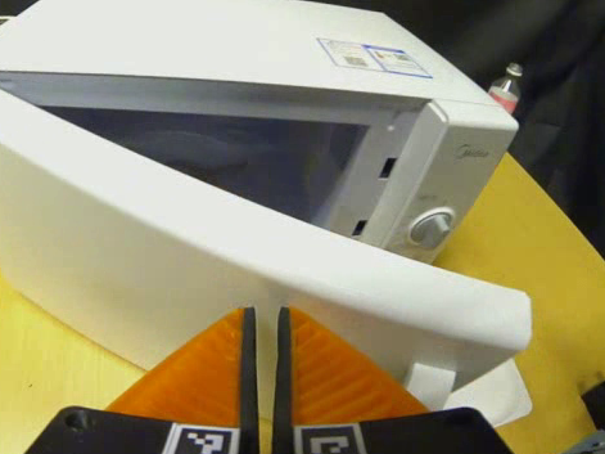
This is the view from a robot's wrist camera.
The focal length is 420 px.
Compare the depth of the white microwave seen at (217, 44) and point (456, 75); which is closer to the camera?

the white microwave seen at (217, 44)

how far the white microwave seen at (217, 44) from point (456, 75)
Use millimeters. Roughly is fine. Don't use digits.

two hundred one millimetres

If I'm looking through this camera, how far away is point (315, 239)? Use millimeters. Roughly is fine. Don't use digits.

one hundred fifty-seven millimetres

